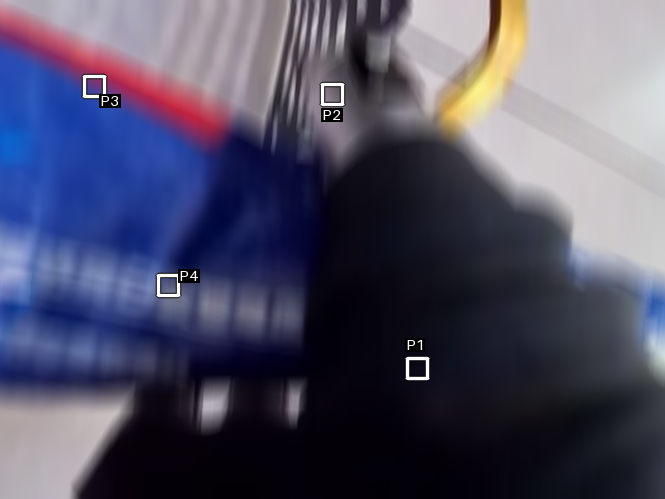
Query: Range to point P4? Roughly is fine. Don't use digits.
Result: Seven centimetres.
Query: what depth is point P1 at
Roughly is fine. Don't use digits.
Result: Five centimetres.
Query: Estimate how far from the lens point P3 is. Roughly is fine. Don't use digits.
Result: Seven centimetres.
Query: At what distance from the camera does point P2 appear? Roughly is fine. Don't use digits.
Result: Eight centimetres.
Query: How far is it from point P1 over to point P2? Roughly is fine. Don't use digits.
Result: Six centimetres.
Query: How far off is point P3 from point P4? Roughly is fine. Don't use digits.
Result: Four centimetres.
